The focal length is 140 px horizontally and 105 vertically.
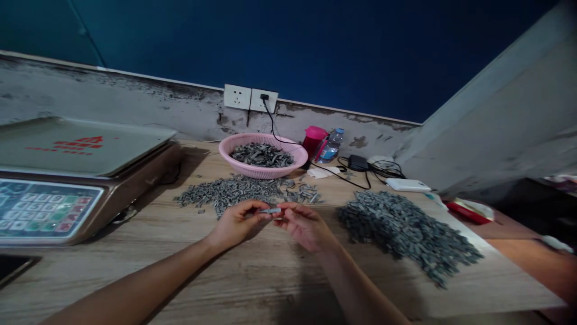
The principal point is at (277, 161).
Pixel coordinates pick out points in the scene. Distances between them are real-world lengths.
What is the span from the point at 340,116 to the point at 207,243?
0.628 meters

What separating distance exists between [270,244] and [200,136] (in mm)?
579

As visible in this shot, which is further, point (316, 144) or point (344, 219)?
point (316, 144)

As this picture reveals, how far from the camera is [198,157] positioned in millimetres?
499

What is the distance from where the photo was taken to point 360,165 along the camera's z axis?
1.986 feet

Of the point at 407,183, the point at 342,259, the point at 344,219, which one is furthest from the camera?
the point at 407,183

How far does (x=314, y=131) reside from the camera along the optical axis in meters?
0.507

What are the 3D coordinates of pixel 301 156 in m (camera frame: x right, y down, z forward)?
(0.083, -0.025, 0.494)

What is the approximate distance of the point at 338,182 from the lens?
0.518 metres

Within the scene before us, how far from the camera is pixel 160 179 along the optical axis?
0.369 meters

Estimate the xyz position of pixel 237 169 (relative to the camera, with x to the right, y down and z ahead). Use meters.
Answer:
(-0.125, 0.030, 0.437)

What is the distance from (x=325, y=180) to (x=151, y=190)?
1.647 feet

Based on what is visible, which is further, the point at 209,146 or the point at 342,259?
the point at 209,146

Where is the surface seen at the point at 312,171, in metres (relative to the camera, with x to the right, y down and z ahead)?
(0.129, 0.050, 0.520)

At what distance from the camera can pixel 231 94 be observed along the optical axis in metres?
0.472

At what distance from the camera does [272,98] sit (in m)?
0.486

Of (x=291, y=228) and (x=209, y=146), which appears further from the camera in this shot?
(x=209, y=146)

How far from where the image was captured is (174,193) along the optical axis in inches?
14.00

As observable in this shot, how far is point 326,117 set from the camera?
552 mm

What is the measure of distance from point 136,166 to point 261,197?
30.4 cm

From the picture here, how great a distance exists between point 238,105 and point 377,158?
740 millimetres

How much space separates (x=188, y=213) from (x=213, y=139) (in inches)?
16.66

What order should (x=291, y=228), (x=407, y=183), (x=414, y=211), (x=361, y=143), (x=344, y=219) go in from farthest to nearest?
1. (x=361, y=143)
2. (x=407, y=183)
3. (x=414, y=211)
4. (x=344, y=219)
5. (x=291, y=228)
